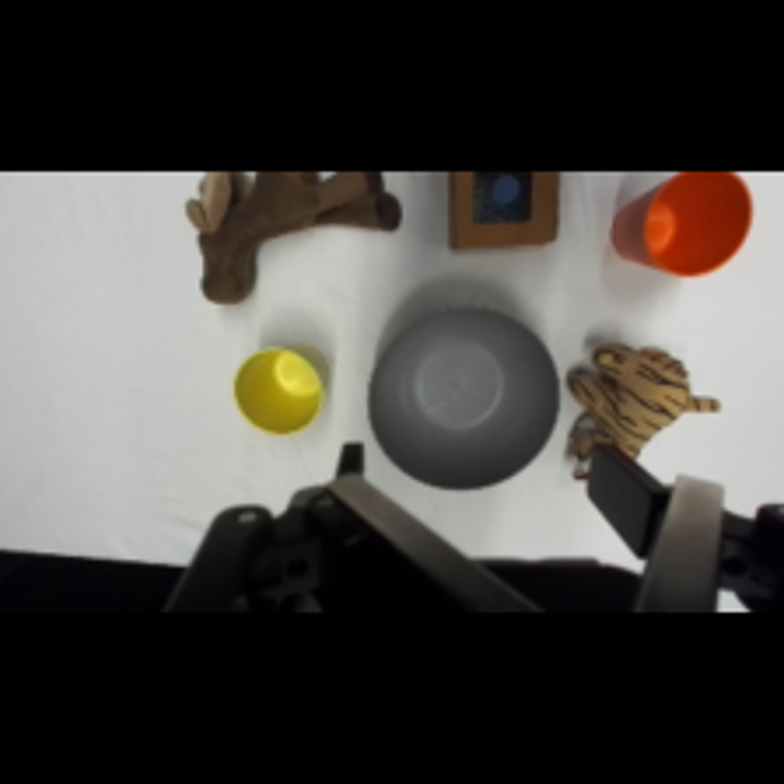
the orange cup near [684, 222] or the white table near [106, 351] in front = orange cup
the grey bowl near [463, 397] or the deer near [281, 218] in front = deer
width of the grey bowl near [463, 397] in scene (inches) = 6.9
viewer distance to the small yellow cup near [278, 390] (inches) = 17.5
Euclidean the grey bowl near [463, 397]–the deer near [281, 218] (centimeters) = 24.5
